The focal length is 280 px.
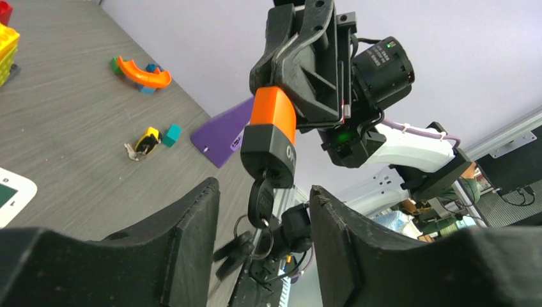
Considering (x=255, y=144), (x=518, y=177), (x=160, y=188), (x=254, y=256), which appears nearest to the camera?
(x=255, y=144)

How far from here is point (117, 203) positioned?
18.00 inches

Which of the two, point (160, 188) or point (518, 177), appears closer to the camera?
point (160, 188)

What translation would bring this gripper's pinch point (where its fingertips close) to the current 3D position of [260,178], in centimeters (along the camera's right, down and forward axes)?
(-0.2, -0.6, -0.5)

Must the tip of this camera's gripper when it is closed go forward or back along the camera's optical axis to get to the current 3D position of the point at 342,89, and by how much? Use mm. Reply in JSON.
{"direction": "forward", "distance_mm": 69}

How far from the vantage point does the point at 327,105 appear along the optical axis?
213mm

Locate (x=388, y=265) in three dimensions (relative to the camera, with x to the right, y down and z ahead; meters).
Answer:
(0.021, 0.020, 0.050)

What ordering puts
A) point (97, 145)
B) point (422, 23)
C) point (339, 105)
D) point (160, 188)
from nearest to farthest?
point (339, 105) < point (97, 145) < point (160, 188) < point (422, 23)

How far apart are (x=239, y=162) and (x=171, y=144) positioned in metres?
0.22

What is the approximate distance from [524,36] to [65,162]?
38.12 inches

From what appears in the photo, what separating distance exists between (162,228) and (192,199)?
2.9cm

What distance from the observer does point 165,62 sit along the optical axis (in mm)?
818

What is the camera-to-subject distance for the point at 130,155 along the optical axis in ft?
1.74

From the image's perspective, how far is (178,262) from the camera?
0.07 meters

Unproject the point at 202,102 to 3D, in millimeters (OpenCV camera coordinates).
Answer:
(-210, -161, 851)

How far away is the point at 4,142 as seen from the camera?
389mm

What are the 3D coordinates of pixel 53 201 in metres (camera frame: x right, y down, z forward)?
(-0.310, 0.068, 0.389)

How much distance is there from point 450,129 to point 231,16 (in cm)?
66.8

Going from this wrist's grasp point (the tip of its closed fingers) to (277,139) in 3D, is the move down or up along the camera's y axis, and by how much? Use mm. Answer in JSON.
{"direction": "up", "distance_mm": 26}

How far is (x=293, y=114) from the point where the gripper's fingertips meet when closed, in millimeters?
47

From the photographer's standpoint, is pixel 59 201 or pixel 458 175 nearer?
pixel 59 201

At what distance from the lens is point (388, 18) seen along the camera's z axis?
662mm

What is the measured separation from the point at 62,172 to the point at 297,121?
410mm

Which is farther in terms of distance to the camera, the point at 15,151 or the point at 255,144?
the point at 15,151

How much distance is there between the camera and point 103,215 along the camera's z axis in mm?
430

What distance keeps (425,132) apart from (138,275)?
0.47 m

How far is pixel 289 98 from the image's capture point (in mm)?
164
